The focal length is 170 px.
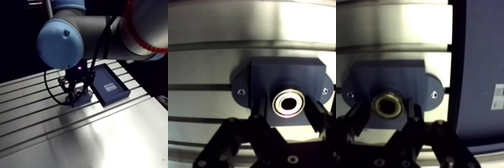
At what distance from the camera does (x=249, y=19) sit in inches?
6.39

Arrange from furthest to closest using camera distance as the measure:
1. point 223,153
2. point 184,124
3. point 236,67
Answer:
point 184,124 > point 236,67 > point 223,153

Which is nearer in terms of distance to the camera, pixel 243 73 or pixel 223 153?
pixel 223 153

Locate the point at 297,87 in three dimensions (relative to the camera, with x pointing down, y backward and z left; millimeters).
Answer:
(3, -167, -45)

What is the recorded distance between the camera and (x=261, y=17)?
0.161 m

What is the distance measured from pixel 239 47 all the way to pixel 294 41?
0.059 m

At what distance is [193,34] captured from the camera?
0.169 metres

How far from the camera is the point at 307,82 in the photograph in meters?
0.166

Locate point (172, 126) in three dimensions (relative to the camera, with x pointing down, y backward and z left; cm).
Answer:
(6.1, -22.6, 11.6)

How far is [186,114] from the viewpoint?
21.5 cm

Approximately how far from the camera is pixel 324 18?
0.158 metres

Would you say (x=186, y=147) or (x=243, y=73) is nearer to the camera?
(x=243, y=73)

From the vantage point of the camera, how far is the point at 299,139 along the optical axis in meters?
0.234

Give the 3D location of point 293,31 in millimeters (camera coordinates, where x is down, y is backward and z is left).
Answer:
(-54, -166, -42)

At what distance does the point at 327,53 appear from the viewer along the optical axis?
0.577ft

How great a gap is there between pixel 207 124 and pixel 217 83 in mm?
63

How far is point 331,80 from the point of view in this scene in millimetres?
183

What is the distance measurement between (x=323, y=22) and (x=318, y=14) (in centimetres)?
1.0

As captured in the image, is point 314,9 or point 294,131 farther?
point 294,131

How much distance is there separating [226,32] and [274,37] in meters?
0.050

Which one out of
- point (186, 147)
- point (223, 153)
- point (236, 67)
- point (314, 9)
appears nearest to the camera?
point (223, 153)

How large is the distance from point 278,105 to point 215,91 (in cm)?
7.7

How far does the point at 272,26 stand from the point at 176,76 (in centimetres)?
12.3
